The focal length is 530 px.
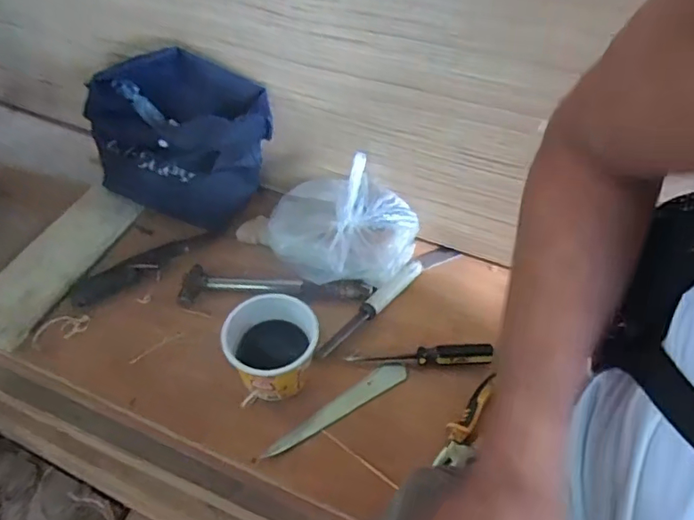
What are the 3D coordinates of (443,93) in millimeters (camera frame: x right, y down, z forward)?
(112, -195, 619)

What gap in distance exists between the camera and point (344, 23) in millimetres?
624

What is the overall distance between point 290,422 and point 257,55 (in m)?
0.456

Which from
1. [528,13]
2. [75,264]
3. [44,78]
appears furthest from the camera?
[44,78]

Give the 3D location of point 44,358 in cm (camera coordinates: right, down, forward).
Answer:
(-34.4, 11.2, 60.5)

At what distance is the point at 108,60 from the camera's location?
2.661 ft

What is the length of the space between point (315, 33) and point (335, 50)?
0.031 m

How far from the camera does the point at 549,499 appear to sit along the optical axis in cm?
26.5

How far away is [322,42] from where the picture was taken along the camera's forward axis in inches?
25.44

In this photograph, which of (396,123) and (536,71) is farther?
(396,123)

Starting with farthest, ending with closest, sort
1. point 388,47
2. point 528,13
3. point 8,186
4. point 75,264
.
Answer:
1. point 8,186
2. point 75,264
3. point 388,47
4. point 528,13

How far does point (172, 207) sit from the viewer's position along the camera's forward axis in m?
0.735

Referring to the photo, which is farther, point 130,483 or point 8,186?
point 8,186

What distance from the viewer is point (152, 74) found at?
0.694 metres

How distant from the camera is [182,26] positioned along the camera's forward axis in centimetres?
70.1

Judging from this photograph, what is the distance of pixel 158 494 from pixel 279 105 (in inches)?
20.20

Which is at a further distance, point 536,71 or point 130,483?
point 130,483

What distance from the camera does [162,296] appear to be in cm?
66.7

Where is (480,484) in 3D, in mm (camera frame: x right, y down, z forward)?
(67, 113, 266)

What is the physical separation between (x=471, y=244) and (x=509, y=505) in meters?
0.466

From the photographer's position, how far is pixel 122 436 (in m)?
0.604

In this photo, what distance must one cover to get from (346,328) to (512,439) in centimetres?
36.4

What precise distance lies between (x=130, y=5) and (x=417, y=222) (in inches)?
19.51
